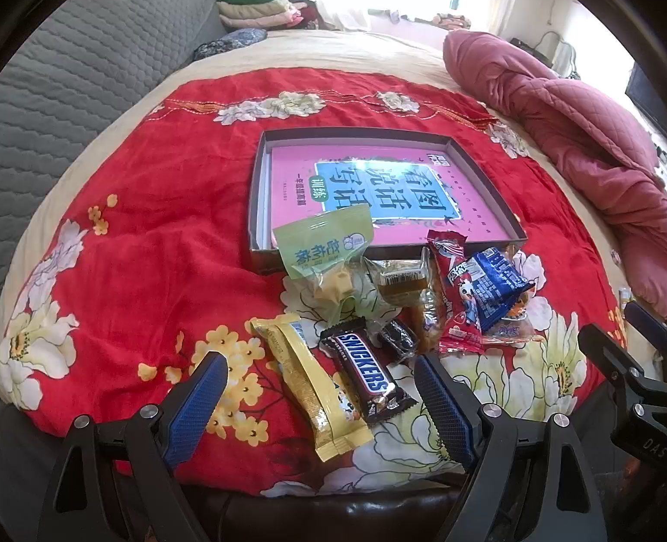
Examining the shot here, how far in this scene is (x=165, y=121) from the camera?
390 millimetres

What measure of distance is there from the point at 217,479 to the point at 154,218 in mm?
289

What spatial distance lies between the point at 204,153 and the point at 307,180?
0.165m

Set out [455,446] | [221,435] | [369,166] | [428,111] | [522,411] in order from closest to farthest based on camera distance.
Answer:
[455,446]
[221,435]
[522,411]
[369,166]
[428,111]

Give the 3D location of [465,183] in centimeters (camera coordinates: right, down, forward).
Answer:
(19.5, -12.9, 34.4)

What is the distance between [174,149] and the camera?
338 millimetres

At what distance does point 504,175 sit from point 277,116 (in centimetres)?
41.5

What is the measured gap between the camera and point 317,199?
0.293 metres

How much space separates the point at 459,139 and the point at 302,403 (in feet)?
1.629

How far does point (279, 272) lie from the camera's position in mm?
230

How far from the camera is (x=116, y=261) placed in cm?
21.3

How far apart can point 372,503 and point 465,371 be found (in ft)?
0.460

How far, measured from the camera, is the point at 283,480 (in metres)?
0.145

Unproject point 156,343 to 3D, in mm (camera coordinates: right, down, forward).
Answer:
(-150, 61, 184)

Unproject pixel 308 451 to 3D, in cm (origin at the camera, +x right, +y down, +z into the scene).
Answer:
(-1.6, 12.2, 15.1)

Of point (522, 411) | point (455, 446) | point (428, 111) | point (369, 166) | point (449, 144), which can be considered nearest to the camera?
point (455, 446)

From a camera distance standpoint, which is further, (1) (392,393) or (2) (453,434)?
(1) (392,393)

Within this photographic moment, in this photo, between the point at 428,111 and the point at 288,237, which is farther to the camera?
the point at 428,111

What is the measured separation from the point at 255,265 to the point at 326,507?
0.722 feet

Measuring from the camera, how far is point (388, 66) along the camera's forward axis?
0.697 m

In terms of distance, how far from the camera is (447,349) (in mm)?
163

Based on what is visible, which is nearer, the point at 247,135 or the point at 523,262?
the point at 523,262

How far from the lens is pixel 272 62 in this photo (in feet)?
2.077
